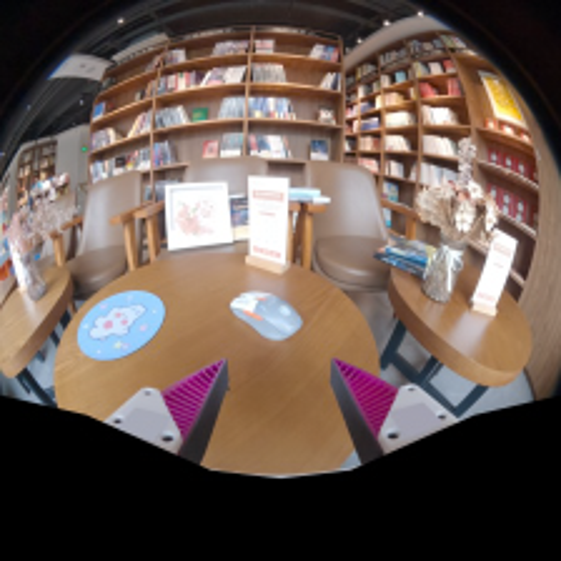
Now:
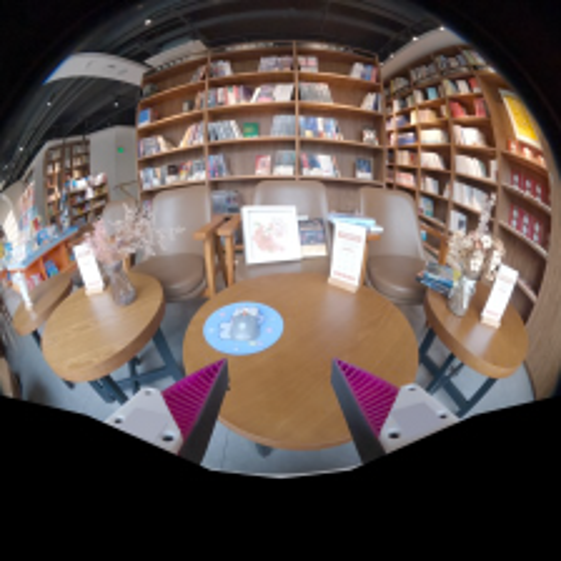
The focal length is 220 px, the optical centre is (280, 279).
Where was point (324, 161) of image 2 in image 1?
[274, 142]
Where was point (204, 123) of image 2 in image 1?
[152, 111]
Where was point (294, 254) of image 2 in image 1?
[224, 236]
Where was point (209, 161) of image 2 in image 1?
[154, 149]
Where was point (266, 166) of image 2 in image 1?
[214, 151]
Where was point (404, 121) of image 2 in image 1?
[368, 106]
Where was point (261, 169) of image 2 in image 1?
[208, 154]
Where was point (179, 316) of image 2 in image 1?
hidden
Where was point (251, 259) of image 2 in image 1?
[173, 244]
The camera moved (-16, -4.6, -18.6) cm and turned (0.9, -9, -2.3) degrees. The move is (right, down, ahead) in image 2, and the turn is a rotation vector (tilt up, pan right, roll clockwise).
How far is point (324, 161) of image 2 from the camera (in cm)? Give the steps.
Same point in image 1: (274, 142)
Lens distortion: too large to triangulate
Estimated depth ≈ 180.9 cm
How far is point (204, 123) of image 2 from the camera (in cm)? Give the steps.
Same point in image 1: (152, 111)
Lens distortion: too large to triangulate
Estimated depth ≈ 158.4 cm
